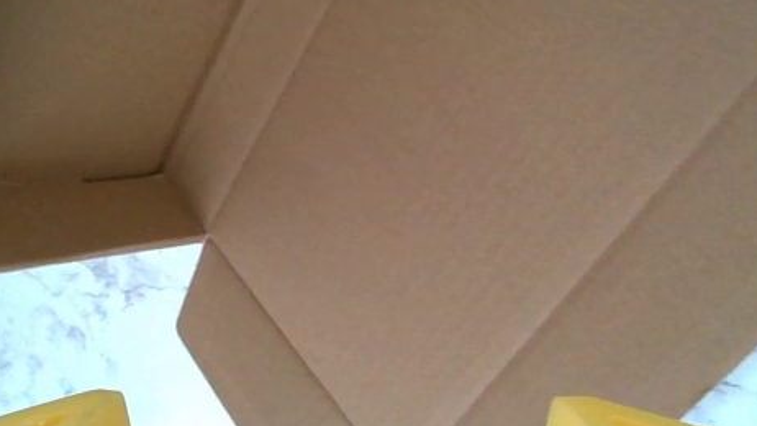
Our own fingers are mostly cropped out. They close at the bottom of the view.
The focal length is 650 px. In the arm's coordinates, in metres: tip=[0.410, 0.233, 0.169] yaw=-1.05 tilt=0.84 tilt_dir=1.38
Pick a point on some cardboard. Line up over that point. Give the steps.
Cardboard: at (482, 59)
Going straight down, the gripper lands at: (643, 314)
Error right in the image ≈ -0.053 m
Error up in the image ≈ 0.091 m
Image right, in the arm's axes = (cos(yaw), sin(yaw)) = (cos(-1.05), sin(-1.05)) = (0.498, -0.867)
Image up, in the arm's axes = (-sin(yaw), cos(yaw)) = (0.867, 0.498)
Move = error right * image right + error up * image up = -0.053 * (0.498, -0.867) + 0.091 * (0.867, 0.498) = (0.053, 0.091) m
New position = tip + move = (0.410, 0.233) + (0.053, 0.091) = (0.463, 0.324) m
Length of the move = sqrt(0.053^2 + 0.091^2) = 0.105 m
Lined up before the move (within 0.02 m)? 0.105 >= 0.02, so no
